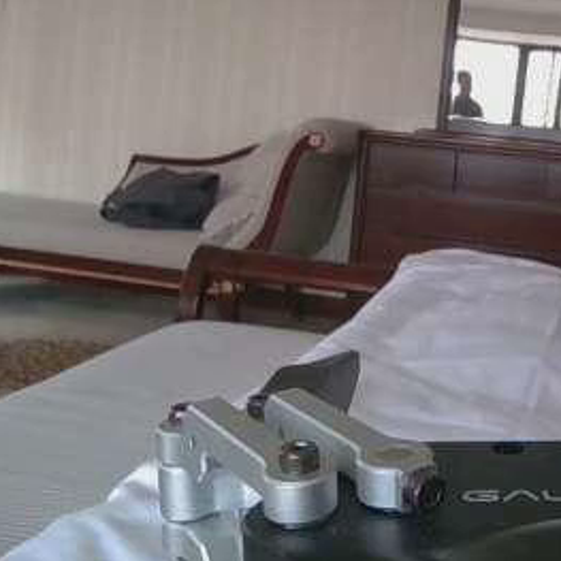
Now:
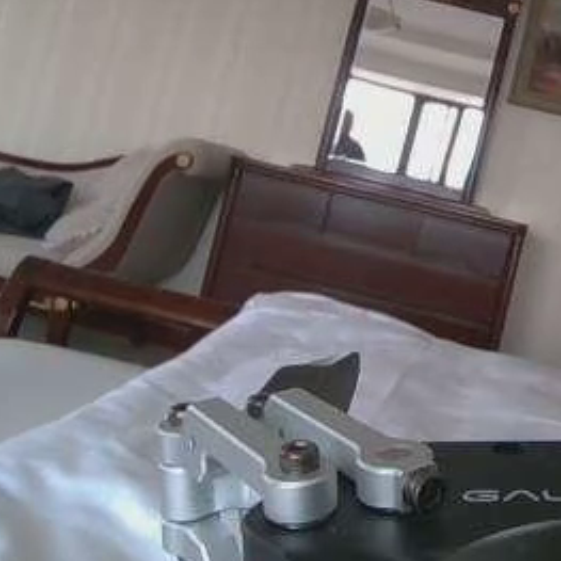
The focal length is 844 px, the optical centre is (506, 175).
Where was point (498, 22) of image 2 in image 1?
out of view
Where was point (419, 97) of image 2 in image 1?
[525, 47]
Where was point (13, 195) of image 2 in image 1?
[169, 193]
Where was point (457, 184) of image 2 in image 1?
out of view
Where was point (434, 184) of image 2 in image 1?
[551, 130]
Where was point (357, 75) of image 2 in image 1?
[464, 35]
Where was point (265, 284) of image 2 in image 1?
[410, 246]
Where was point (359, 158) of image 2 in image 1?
[477, 115]
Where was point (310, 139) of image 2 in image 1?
[428, 103]
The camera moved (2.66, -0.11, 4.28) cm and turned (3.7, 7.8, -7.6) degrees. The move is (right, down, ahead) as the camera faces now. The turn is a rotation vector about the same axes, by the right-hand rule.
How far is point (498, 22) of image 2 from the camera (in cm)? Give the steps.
In image 1: out of view, so can't triangulate
Depth ≈ 370.5 cm
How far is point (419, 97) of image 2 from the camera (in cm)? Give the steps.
In image 1: (525, 47)
Lens distortion: small
Without the rotation = (525, 47) rotated by (-3.7, -7.8, 7.6) degrees = (423, 98)
Parallax in x = 423 − 419 = 4 px, too small to triangulate
Depth ≈ 368.4 cm
